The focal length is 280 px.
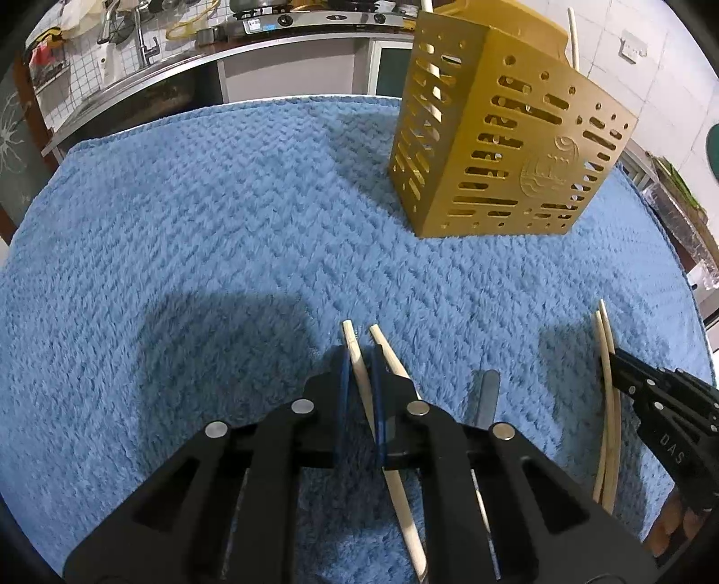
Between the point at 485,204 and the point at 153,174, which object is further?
the point at 153,174

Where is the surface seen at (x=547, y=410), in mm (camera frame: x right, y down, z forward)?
(105, 69, 117)

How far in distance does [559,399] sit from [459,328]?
80mm

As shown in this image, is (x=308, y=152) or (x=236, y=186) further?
(x=308, y=152)

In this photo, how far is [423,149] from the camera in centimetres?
14.2

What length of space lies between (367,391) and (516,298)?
10.8 centimetres

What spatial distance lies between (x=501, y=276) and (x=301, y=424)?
5.77 inches

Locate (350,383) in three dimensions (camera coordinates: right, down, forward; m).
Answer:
(-0.004, 0.044, 0.121)

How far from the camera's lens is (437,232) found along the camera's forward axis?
6.58 inches

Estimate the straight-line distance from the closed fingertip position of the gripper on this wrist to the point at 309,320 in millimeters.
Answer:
30

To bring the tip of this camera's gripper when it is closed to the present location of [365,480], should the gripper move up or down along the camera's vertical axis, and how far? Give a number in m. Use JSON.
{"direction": "down", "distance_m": 0.048}

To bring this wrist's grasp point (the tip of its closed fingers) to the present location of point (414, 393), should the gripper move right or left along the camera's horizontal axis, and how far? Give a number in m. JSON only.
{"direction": "right", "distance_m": 0.020}

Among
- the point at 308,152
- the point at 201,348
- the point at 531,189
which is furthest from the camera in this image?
the point at 308,152

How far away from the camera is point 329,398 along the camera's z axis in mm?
87

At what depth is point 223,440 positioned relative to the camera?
0.061 meters

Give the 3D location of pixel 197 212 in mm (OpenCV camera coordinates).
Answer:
(-113, -52, 166)

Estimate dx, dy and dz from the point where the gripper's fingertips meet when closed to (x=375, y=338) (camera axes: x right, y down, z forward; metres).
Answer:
(0.008, -0.010, 0.000)

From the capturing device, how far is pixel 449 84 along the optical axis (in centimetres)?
10.0

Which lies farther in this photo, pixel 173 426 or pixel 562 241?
pixel 562 241

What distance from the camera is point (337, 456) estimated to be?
66mm

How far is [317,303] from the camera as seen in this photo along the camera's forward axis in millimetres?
140

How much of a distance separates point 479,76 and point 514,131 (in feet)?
0.125

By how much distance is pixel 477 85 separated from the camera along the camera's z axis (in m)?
0.085

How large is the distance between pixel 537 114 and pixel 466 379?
13.9cm

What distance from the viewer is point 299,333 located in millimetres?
131

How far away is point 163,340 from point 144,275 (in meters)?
0.051

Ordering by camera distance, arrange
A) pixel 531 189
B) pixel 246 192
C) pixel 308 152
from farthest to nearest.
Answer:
1. pixel 308 152
2. pixel 246 192
3. pixel 531 189
